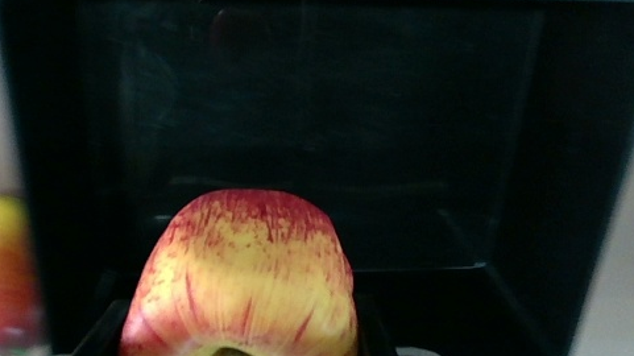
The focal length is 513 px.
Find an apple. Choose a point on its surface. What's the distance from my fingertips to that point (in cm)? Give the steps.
Where the fingertips would meet: pixel (244, 318), depth ~ 16.4 cm
Apple: pixel (237, 318), depth ~ 12.2 cm
Forward = object depth - fingertip depth = 12.2 - 16.4 = -4.2 cm
Right of the fingertips ~ 0.1 cm
Down from the fingertips ~ -1.6 cm
Distance = sqrt(forward**2 + right**2 + down**2) = sqrt((-4.2)**2 + 0.1**2 + (-1.6)**2) = 4.5 cm
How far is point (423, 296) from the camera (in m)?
0.383
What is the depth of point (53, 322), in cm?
28.9
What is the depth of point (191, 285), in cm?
12.4
